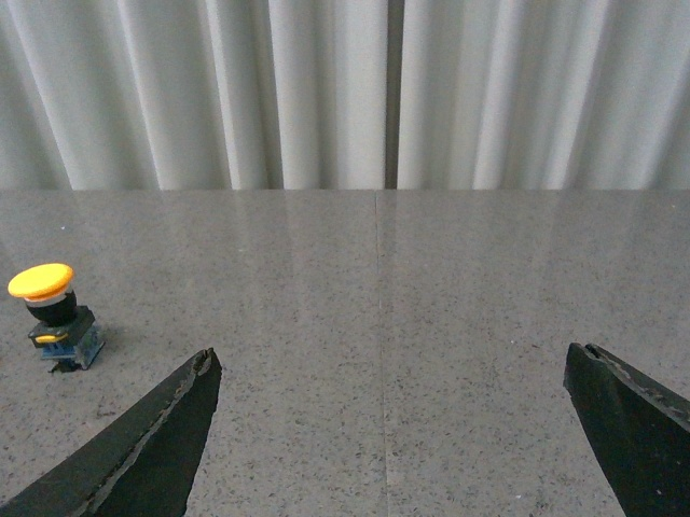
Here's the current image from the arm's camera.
1. With respect to the gripper, is the yellow cap at pixel (44, 280) located on the left or on the right?
left
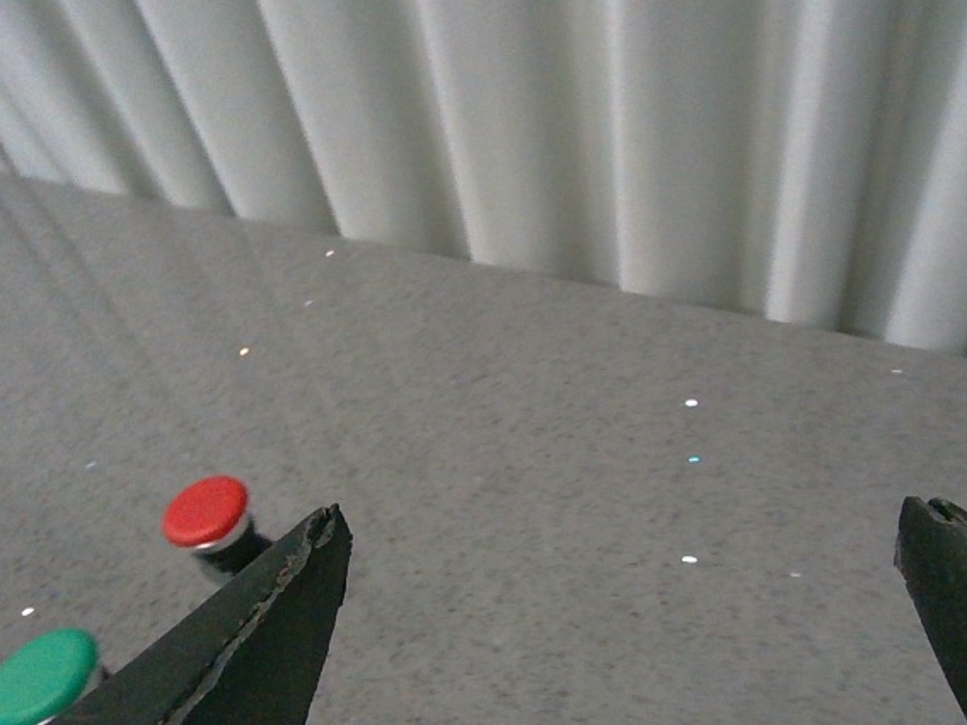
2. With respect to the gripper, is the green-capped button at pixel (43, 678) located on the left or on the right?
left
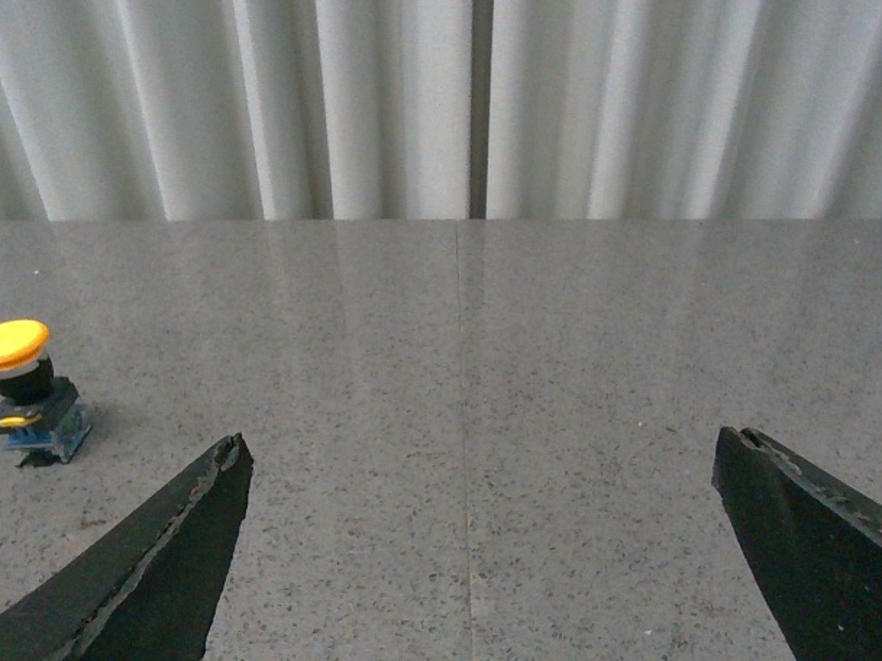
3. With respect to the gripper, is the yellow cap at pixel (5, 345) located on the left or on the right?
left
